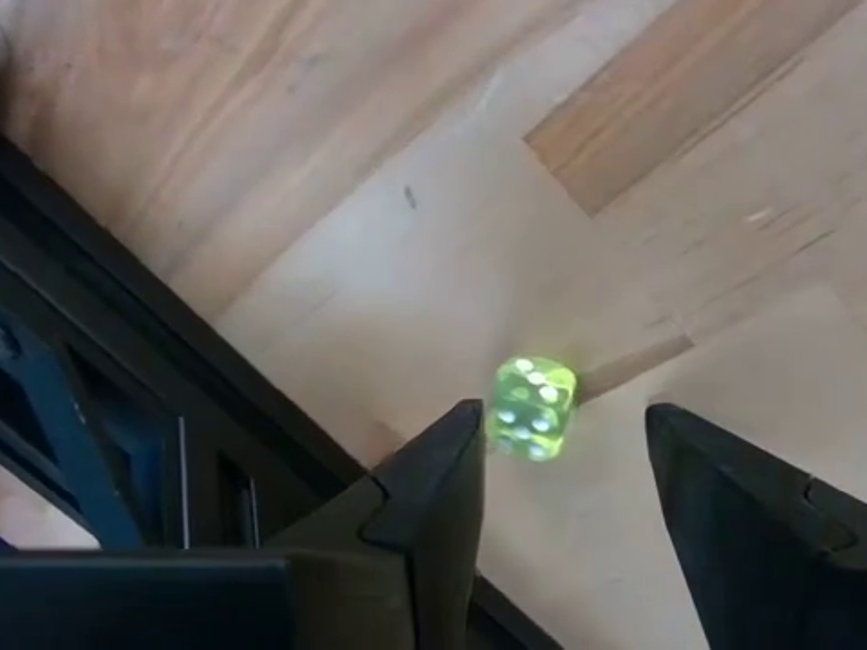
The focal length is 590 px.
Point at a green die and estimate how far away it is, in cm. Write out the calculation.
Location: (531, 408)
Edge pixels: (494, 398), (569, 417)
Size in pixels = sqrt((569 - 494)^2 + (417 - 398)^2) = 77 px
Actual size ≈ 1.4 cm
Depth = focal length * actual size / size in pixels = 590 * 1.4 / 77 = 10.7 cm
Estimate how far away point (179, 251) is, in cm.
11.9
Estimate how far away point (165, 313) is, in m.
0.12
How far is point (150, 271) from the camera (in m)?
0.12
